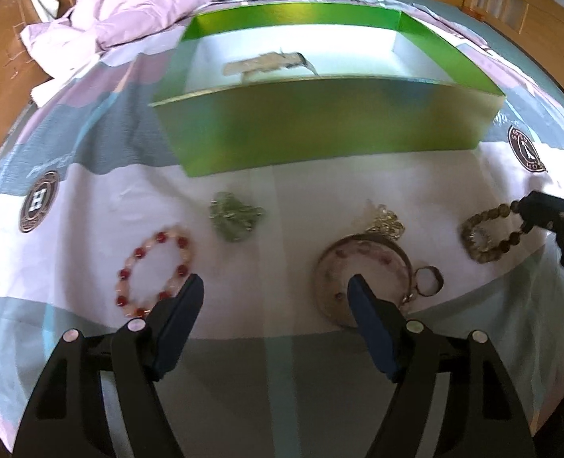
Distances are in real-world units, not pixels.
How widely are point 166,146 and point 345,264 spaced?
171 mm

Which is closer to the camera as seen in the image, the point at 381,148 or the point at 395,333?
the point at 395,333

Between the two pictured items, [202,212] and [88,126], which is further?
[88,126]

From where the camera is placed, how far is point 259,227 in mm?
154

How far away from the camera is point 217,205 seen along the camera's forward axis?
0.140 meters

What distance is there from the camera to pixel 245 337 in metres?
0.125

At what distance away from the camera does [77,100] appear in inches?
9.36

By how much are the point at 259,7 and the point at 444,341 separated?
331mm

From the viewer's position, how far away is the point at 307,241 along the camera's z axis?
5.85 inches

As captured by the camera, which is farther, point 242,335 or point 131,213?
point 131,213

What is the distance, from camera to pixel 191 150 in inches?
5.76

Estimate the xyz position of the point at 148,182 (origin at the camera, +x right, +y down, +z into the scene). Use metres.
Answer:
(-0.105, -0.036, 0.170)

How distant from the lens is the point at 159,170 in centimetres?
17.5

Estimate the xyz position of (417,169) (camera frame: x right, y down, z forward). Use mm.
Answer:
(108, -46, 170)

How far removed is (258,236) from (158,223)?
2.84 inches

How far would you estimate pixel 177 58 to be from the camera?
0.145 metres

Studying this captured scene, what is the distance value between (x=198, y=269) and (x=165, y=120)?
0.298ft
